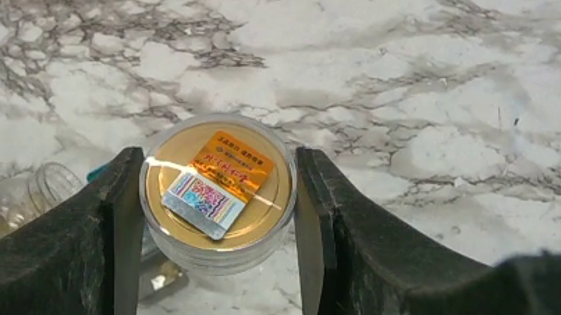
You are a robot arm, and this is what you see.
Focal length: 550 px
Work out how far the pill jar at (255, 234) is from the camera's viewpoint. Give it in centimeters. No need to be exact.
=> The depth of the pill jar at (255, 234) is 13 centimeters.
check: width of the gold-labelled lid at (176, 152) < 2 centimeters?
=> No.
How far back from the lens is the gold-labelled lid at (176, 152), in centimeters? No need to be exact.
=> From the viewpoint of this photo, the gold-labelled lid at (176, 152) is 14 centimeters away.
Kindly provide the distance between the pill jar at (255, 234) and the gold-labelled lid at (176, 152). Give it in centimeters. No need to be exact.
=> The distance from the pill jar at (255, 234) to the gold-labelled lid at (176, 152) is 3 centimeters.
